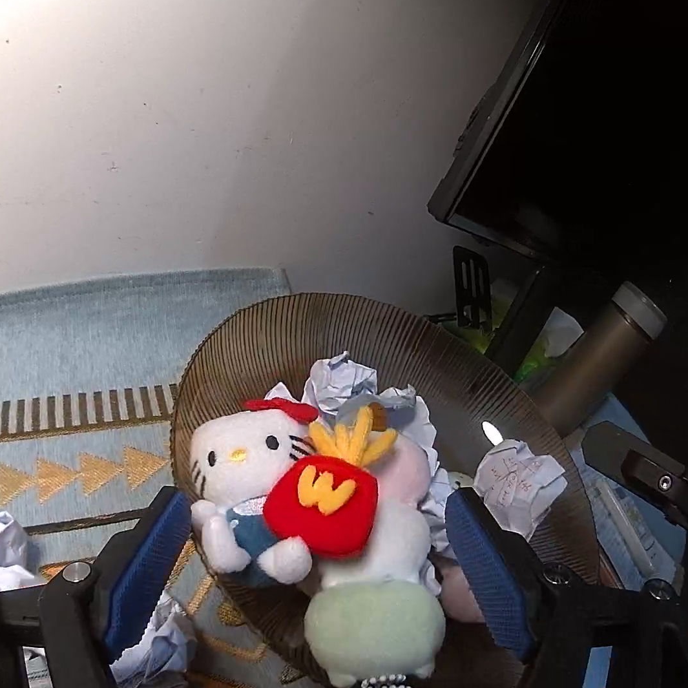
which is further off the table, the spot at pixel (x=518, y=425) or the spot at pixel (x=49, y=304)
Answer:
The spot at pixel (x=518, y=425) is higher.
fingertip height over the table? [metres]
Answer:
The drop is 0.091 meters.
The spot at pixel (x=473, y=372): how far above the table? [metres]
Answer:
Its height is 0.062 meters.
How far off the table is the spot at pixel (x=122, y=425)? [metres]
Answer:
It's 0.000 meters up.
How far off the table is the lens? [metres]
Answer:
It's 0.198 meters up.
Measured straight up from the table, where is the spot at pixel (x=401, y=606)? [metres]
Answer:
Its height is 0.083 meters.
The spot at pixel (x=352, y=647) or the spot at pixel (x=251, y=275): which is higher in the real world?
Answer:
The spot at pixel (x=352, y=647) is higher.
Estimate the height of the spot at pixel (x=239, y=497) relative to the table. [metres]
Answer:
Its height is 0.071 meters.
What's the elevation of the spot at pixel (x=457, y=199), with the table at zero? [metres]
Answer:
It's 0.172 meters up.
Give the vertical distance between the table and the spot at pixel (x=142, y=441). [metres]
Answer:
Its height is 0.000 meters.
